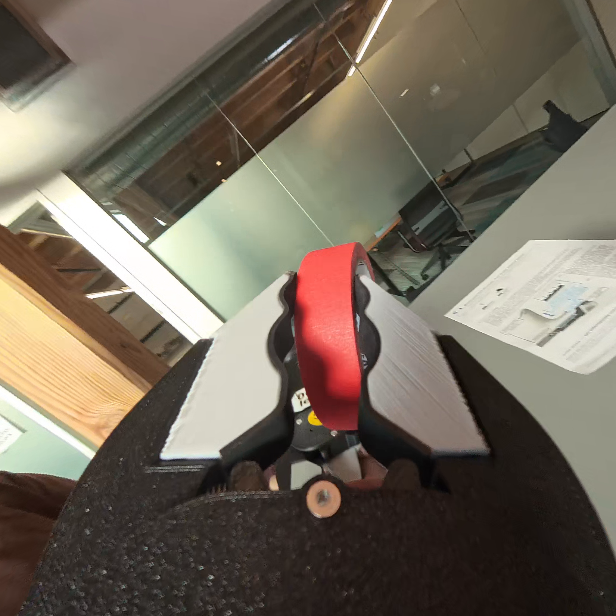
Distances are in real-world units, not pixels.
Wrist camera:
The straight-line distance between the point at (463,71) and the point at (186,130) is 6.7 feet.
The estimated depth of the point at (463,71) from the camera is 7.0 feet.
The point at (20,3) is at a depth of 5.3 feet.
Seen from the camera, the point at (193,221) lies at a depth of 6.4 feet.
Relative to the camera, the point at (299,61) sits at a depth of 6.5 feet.
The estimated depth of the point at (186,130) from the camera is 6.3 feet.
